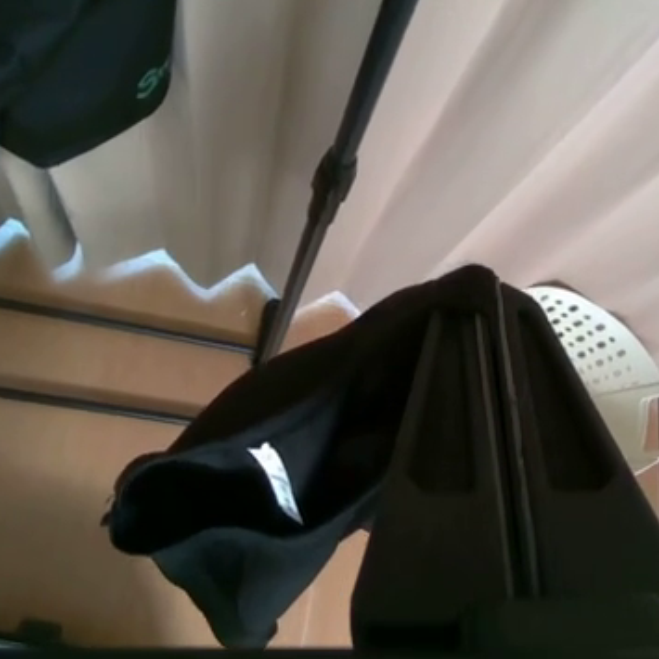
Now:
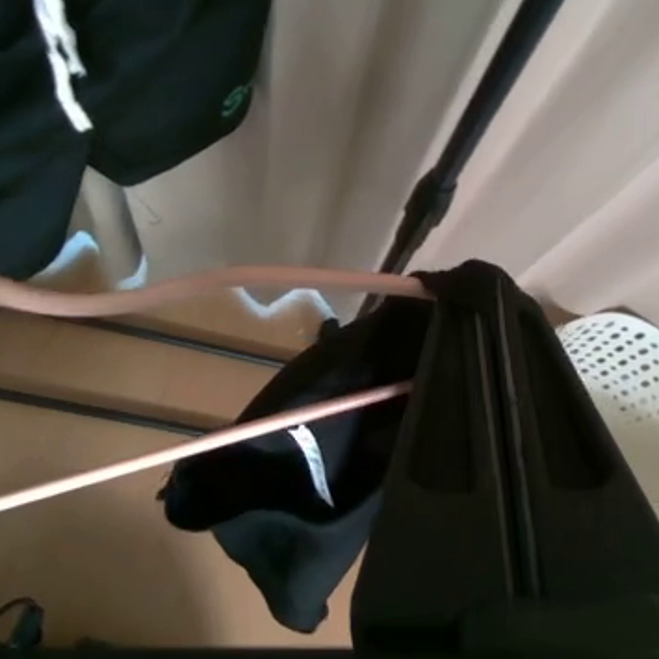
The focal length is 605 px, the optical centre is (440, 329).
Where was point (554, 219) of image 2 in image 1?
[476, 196]
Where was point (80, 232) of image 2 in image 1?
[12, 218]
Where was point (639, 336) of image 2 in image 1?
[573, 309]
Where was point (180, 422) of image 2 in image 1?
[123, 405]
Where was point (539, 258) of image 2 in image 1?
[467, 235]
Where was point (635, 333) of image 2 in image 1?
[569, 305]
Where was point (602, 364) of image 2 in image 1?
hidden
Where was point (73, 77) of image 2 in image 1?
out of view
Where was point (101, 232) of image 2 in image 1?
[30, 217]
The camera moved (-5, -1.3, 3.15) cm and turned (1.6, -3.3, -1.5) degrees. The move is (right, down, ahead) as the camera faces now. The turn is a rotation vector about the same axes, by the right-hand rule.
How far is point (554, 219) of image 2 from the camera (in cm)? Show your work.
Same point in image 1: (476, 196)
Lens distortion: small
Without the rotation = (476, 196) rotated by (-1.6, 3.3, 1.5) degrees = (514, 214)
Parallax in x = 514 - 554 = -40 px
Pixels from centre = 514 - 440 = 74 px
Depth = (focal length * move right - pixels from centre * move ahead) / parallax = (605 * (-5) - 74 * 3.15) / (-40) = (-3025 - 233.1) / (-40) = -3258.1 / (-40) = 81.5 cm
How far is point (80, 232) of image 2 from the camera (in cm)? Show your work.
Same point in image 1: (12, 218)
Lens distortion: too large to triangulate
Depth ~ 117.5 cm
